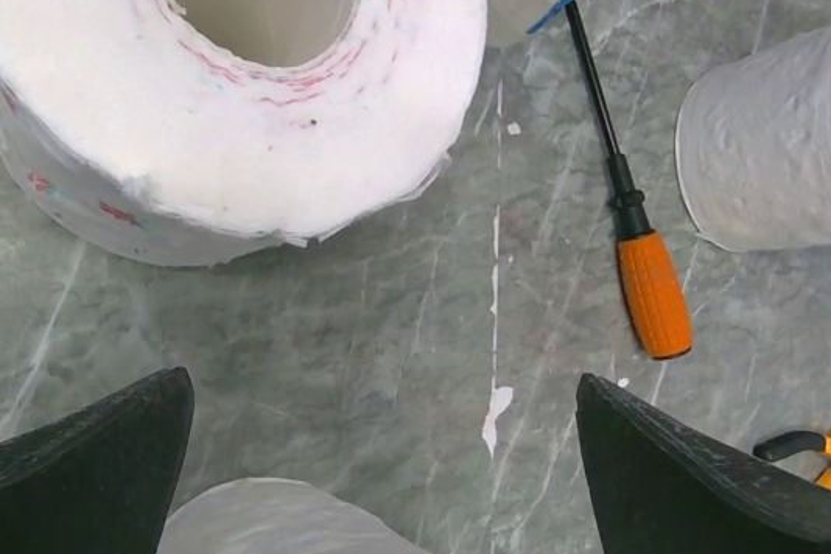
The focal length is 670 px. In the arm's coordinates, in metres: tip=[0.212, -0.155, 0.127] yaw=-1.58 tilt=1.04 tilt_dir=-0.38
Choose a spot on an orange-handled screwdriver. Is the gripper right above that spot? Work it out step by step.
Orange-handled screwdriver: at (651, 288)
Where the gripper would land: (225, 364)
Error right in the image ≈ 0.203 m
Error up in the image ≈ 0.037 m
Image right, in the arm's axes = (cos(yaw), sin(yaw)) = (cos(-1.58), sin(-1.58)) = (-0.009, -1.000)
Image up, in the arm's axes = (-sin(yaw), cos(yaw)) = (1.000, -0.009)
Move = error right × image right + error up × image up = 0.203 × (-0.009, -1.000) + 0.037 × (1.000, -0.009) = (0.035, -0.203) m
New position = tip + move = (0.212, -0.155) + (0.035, -0.203) = (0.247, -0.358) m
Length of the move = √(0.035² + (-0.203)²) = 0.206 m
Lined up (within 0.02 m)? 0.206 ≥ 0.02, so no
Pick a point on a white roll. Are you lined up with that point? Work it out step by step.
White roll: at (825, 159)
Where the gripper would land: (225, 364)
Error right in the image ≈ 0.243 m
Error up in the image ≈ 0.094 m
Image right, in the arm's axes = (cos(yaw), sin(yaw)) = (cos(-1.58), sin(-1.58)) = (-0.009, -1.000)
Image up, in the arm's axes = (-sin(yaw), cos(yaw)) = (1.000, -0.009)
Move = error right × image right + error up × image up = 0.243 × (-0.009, -1.000) + 0.094 × (1.000, -0.009) = (0.092, -0.244) m
New position = tip + move = (0.212, -0.155) + (0.092, -0.244) = (0.304, -0.399) m
Length of the move = √(0.092² + (-0.244)²) = 0.261 m
Lined up (within 0.02 m)? 0.261 ≥ 0.02, so no
